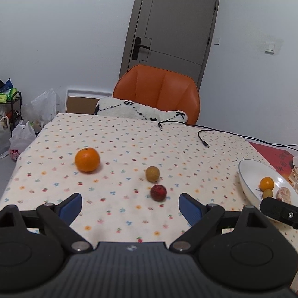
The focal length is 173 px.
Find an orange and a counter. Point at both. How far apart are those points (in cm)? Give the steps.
Orange: pixel (87, 160), depth: about 27.0 cm
Counter: pixel (124, 143), depth: about 39.0 cm
Offset across the image: about 6.3 cm
Depth offset = 39.0 - 27.0 = 12.0 cm
Distance = sqrt(offset across the image^2 + depth offset^2) = sqrt(6.3^2 + 12.0^2) = 13.6 cm
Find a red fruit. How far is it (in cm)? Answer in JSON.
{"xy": [158, 192], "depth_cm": 25.1}
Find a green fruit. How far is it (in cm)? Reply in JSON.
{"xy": [152, 173], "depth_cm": 28.7}
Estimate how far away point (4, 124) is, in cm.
117.3
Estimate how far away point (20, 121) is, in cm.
130.8
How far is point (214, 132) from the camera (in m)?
0.603
